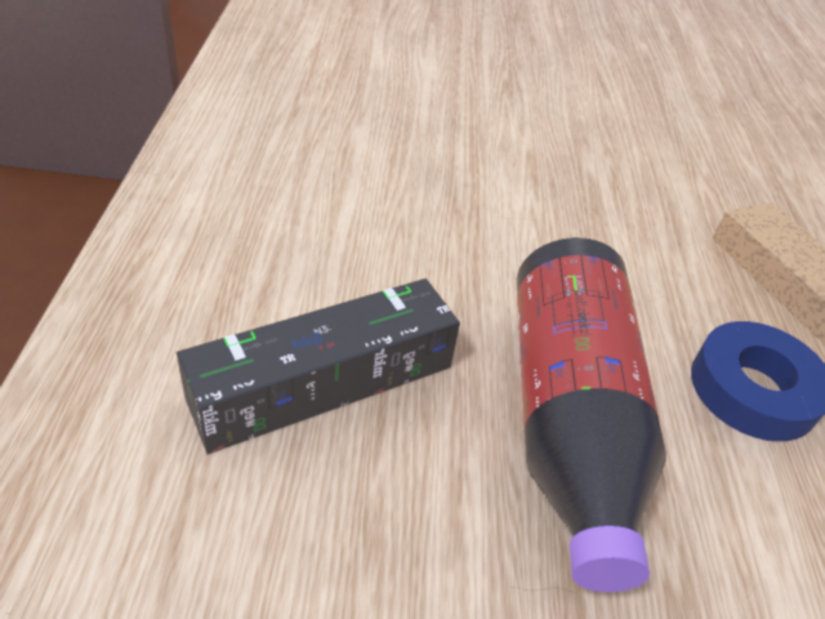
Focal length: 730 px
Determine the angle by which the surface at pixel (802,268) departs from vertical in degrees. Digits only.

88

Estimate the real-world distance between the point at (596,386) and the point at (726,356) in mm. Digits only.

122

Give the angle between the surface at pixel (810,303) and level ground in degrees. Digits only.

90

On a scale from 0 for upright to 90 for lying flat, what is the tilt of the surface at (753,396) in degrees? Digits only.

90

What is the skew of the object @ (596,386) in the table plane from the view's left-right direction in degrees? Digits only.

86

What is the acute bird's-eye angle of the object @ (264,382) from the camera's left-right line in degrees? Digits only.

28

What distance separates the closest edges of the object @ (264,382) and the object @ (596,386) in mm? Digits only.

32

